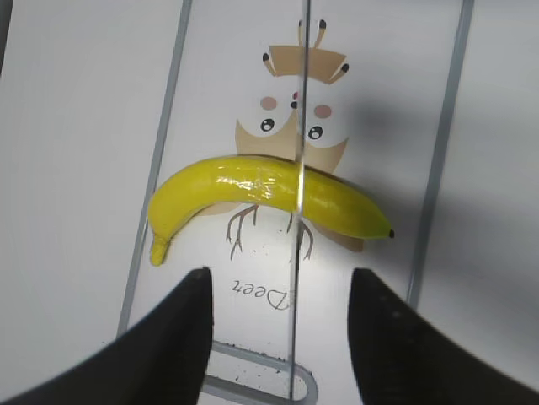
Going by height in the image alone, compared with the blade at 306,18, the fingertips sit lower.
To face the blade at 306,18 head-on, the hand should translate 0.02 meters right and 0.08 meters up.
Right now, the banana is 0.17 meters from the gripper tips.
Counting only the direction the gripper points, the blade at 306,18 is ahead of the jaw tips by 0.24 meters.
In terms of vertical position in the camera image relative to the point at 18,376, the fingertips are further up.
